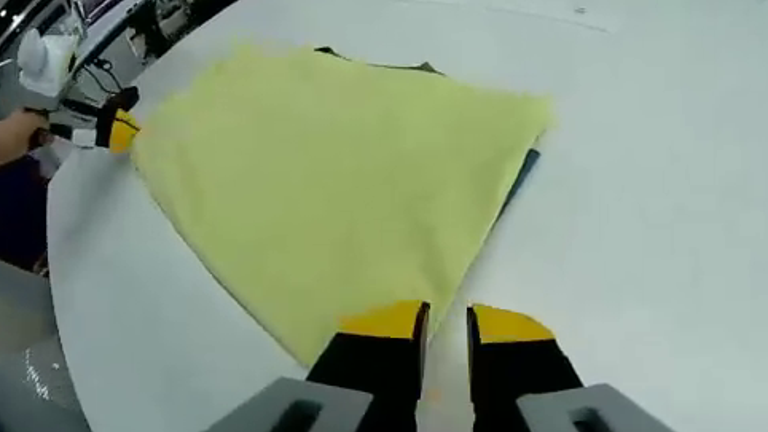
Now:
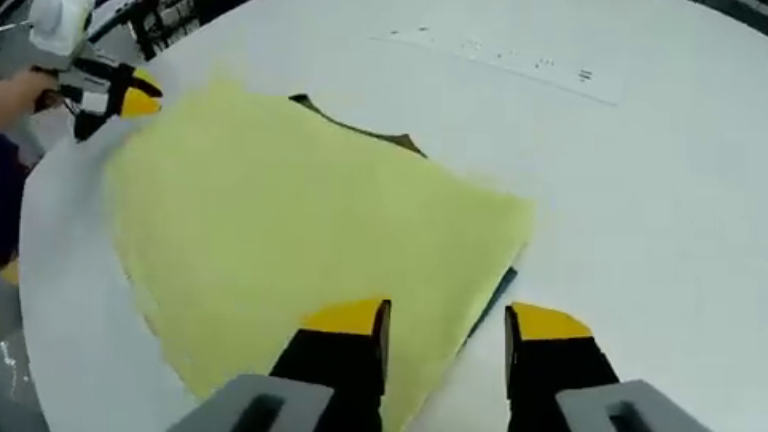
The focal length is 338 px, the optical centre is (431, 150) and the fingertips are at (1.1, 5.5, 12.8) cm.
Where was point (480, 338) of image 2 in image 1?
[508, 223]
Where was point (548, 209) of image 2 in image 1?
[560, 106]
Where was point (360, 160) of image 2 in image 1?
[387, 87]
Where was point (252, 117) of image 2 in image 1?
[280, 73]
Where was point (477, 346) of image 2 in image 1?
[505, 232]
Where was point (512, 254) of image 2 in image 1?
[531, 137]
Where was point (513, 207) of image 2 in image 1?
[531, 101]
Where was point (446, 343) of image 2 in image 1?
[476, 232]
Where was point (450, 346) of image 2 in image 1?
[479, 235]
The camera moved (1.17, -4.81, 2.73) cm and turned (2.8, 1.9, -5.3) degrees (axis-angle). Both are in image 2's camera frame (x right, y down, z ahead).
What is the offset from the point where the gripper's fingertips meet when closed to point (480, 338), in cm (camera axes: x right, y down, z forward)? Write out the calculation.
Same point in image 1: (508, 223)
Lens distortion: too large to triangulate
Estimated depth ~ 14.7 cm
Right of the camera ~ 2.4 cm
Down from the camera ~ 9.3 cm
From the fingertips = (right, down, depth) - fingertips = (2.4, 9.3, 14.7) - (1.1, 5.5, 12.8) = (1.3, 3.8, 1.9) cm
Would the fingertips close on that exact spot? no
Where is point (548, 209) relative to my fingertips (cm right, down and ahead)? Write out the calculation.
Same point in image 1: (560, 106)
Lens distortion: small
Without the rotation = (560, 106) rotated by (-2.8, -1.9, 5.3) degrees = (549, 134)
Disparity in y = 134 - 209 = -75 px
Pixels from centre = 134 - 150 = -16 px
Depth = (focal length * move down - pixels from centre * move ahead) / disparity = (338 * (-4.81) - (-16) * 2.73) / (-75) = (-1625.78 - (-43.68)) / (-75) = -1582.1 / (-75) = 21.1 cm
Right of the camera ~ 7.8 cm
Down from the camera ~ 3.9 cm
From the fingertips = (right, down, depth) - fingertips = (7.8, 3.9, 21.1) - (1.1, 5.5, 12.8) = (6.7, -1.6, 8.3) cm
Would the fingertips close on that exact spot? no
